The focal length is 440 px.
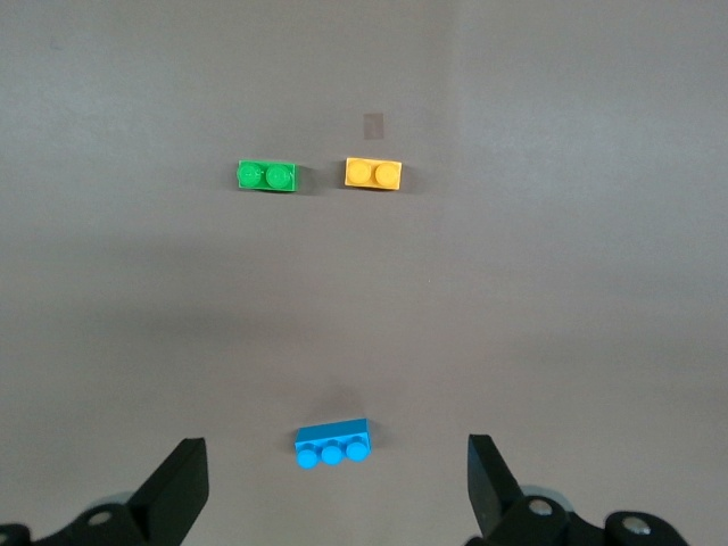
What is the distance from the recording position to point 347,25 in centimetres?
50.1

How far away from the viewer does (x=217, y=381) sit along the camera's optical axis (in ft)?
1.918

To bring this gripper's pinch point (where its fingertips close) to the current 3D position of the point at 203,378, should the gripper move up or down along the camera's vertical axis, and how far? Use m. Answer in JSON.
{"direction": "down", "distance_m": 0.071}

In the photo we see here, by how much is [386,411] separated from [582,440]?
0.280 m

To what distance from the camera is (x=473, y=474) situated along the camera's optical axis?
0.142m

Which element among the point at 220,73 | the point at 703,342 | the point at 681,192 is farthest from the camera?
the point at 703,342

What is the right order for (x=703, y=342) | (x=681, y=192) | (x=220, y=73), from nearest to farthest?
1. (x=220, y=73)
2. (x=681, y=192)
3. (x=703, y=342)

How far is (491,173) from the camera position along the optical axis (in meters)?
0.537

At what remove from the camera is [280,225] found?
0.546 metres

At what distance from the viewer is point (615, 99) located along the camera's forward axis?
0.522 meters

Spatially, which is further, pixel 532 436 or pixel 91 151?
pixel 532 436

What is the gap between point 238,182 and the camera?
48.5 centimetres

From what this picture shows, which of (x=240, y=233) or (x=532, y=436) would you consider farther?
(x=532, y=436)

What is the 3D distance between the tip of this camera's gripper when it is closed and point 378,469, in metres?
0.497

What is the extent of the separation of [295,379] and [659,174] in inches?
20.83

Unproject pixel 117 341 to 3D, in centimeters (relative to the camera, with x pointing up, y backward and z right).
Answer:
(-8.3, -57.1, -32.6)

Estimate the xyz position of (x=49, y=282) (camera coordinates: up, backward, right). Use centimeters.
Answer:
(-0.6, -55.4, -40.3)

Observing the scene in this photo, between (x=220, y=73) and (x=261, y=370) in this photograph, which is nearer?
(x=220, y=73)

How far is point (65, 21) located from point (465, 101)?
1.528 ft

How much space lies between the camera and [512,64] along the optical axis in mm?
512

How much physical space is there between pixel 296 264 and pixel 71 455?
1.364 ft

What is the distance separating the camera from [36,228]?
1.771 ft

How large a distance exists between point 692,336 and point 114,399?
2.550 feet

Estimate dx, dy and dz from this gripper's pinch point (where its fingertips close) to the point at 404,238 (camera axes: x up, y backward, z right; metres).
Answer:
(0.112, -0.387, 0.056)

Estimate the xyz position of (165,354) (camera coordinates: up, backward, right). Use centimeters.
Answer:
(-10.0, -57.6, -26.5)

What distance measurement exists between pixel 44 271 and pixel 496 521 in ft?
2.042

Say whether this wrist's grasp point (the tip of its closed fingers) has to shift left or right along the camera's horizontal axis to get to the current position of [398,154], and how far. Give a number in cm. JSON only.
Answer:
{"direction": "right", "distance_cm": 4.8}
